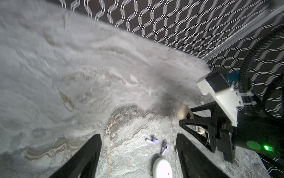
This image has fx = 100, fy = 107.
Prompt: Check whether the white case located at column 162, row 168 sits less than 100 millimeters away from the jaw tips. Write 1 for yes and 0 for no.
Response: 0

